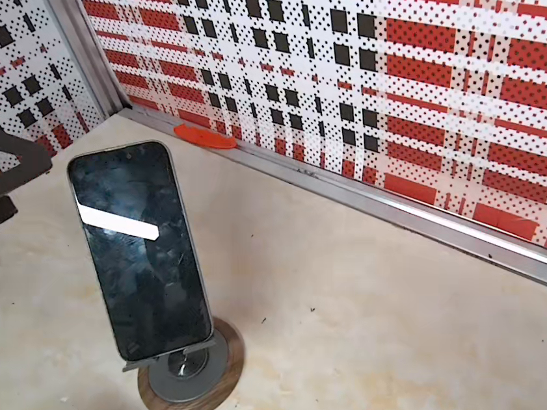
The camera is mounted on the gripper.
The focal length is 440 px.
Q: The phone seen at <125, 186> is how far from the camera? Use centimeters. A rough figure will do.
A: Somewhere near 32 centimeters.
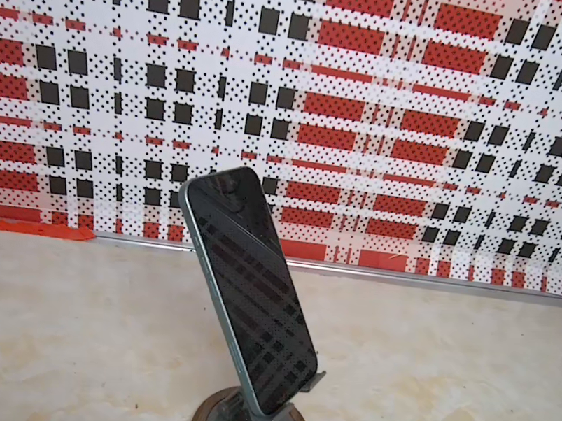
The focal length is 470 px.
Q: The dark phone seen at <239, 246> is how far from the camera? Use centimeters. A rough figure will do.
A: Somewhere near 30 centimeters.
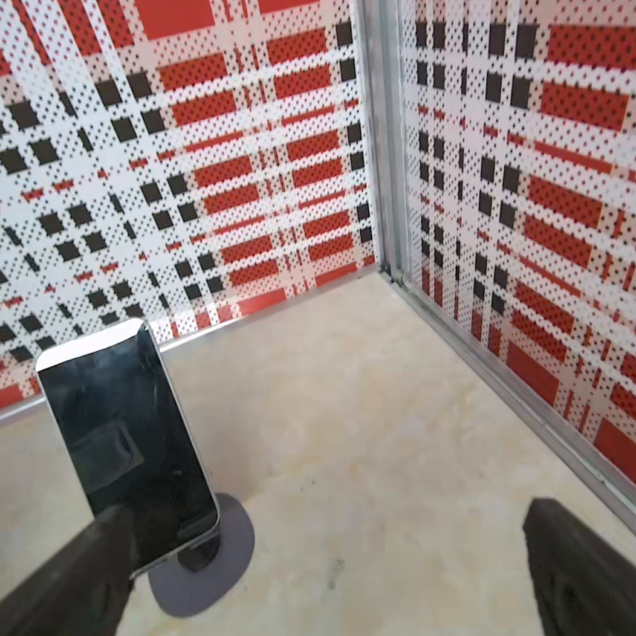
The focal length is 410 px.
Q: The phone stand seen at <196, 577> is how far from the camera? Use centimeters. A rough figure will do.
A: Somewhere near 31 centimeters.
